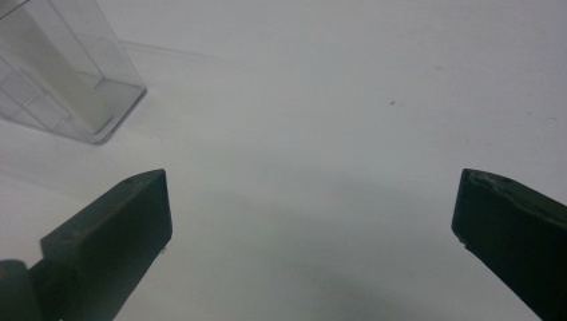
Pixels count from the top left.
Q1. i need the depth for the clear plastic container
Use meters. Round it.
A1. Its depth is about 0.16 meters.

